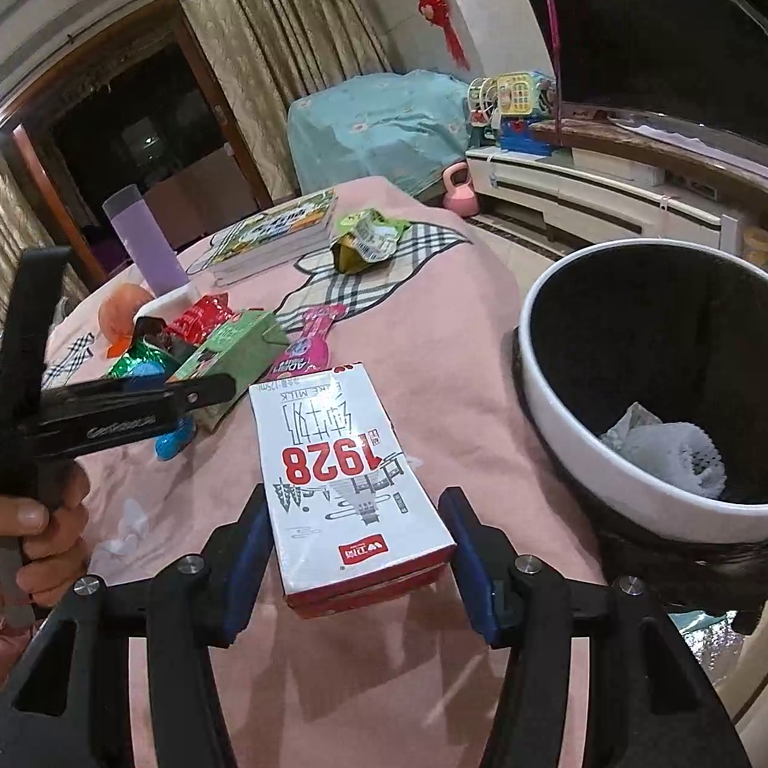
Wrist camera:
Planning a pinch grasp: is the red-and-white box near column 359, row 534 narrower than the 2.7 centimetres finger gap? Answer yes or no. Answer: No
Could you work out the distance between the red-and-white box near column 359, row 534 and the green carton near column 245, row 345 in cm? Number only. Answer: 16.9
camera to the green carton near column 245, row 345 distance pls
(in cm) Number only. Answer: 23.1
